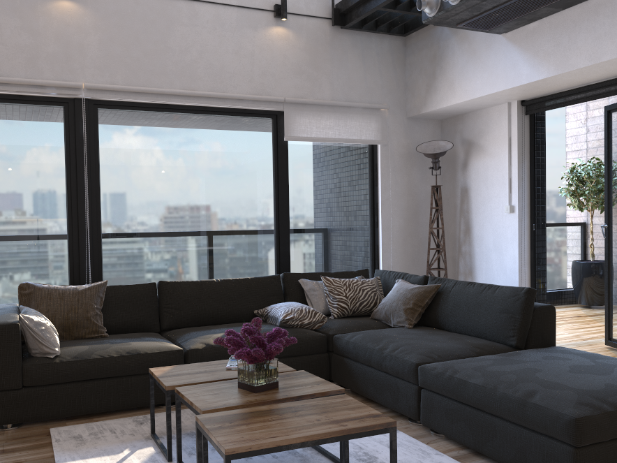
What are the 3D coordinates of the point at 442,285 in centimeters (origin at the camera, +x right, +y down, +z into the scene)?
(92, 37, 423)

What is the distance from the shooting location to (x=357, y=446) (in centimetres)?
296

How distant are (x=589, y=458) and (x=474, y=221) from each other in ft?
11.2

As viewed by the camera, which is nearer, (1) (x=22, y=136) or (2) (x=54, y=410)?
(2) (x=54, y=410)

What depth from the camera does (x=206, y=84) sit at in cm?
499

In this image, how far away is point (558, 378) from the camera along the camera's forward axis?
8.95 feet

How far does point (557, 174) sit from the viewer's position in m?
41.1

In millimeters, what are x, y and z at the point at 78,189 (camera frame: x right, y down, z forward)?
(-1719, -313, 4597)

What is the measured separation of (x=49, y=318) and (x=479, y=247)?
359cm

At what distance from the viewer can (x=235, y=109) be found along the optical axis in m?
5.15

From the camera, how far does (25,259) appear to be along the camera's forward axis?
177 inches

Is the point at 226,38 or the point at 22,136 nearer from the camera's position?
the point at 22,136

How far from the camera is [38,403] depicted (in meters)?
3.33

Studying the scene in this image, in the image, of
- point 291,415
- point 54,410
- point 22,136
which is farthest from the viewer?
point 22,136

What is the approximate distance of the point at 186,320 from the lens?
4355 mm

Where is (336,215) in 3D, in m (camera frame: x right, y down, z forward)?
(0.26, -0.14, 5.60)

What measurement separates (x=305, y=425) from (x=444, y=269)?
363 cm

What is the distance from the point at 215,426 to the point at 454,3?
3.12m

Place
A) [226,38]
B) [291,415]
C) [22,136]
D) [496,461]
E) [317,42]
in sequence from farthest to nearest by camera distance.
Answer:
[317,42] > [226,38] > [22,136] > [496,461] > [291,415]

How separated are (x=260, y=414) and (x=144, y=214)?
9.41 feet

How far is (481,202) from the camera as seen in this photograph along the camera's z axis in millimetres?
5493

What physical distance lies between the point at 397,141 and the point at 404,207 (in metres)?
0.62

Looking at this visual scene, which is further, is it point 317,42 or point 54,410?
point 317,42
